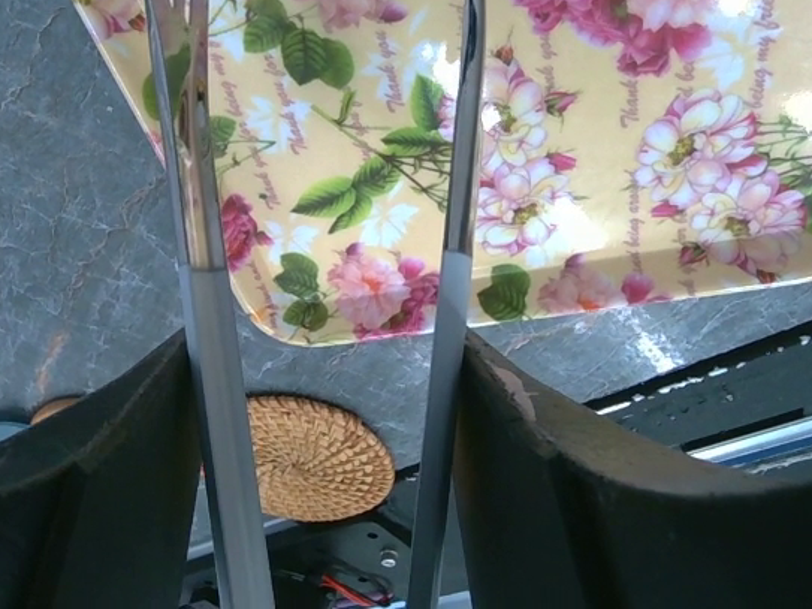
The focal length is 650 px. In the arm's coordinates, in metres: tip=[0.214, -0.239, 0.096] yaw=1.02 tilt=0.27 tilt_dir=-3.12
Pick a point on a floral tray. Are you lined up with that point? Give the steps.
Floral tray: at (717, 24)
Where the gripper would land: (362, 158)
Offset right in the image ~ 0.095 m
Offset up in the image ~ 0.048 m
Image right, in the arm's axes = (cos(yaw), sin(yaw)) = (cos(1.02), sin(1.02)) = (0.523, 0.852)
Image up, in the arm's axes = (-sin(yaw), cos(yaw)) = (-0.852, 0.523)
Move = offset right * image right + offset up * image up = 0.095 * (0.523, 0.852) + 0.048 * (-0.852, 0.523) = (0.009, 0.106) m
New position = tip + move = (0.214, -0.239) + (0.009, 0.106) = (0.223, -0.133) m
Length of the move = sqrt(0.009**2 + 0.106**2) = 0.106 m
Lined up (within 0.02 m)? 0.106 >= 0.02, so no
